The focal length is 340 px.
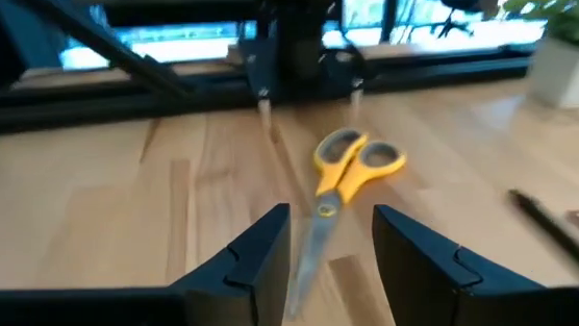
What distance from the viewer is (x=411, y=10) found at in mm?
3009

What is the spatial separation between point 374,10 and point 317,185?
290.6cm

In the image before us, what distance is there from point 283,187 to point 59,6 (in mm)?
248

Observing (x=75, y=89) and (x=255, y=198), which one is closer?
(x=255, y=198)

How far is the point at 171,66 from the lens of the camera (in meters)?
0.481

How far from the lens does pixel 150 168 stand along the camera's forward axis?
0.296m

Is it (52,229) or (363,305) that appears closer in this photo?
(363,305)

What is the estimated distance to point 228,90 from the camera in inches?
14.65

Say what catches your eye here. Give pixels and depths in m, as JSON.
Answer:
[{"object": "yellow-handled scissors", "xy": [342, 184], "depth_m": 0.262}]

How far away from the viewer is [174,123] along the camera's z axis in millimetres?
357

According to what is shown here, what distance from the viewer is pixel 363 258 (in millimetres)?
214

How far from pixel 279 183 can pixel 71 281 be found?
0.494 ft

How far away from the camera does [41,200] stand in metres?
0.267

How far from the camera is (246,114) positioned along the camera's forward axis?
0.371 metres

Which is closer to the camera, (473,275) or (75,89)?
(473,275)

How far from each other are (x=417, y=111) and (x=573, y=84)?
0.548 feet

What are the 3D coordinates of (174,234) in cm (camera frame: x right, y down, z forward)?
(-7.8, 4.9, 23.5)

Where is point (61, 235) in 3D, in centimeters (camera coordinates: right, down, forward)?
(-15.5, 5.0, 23.7)
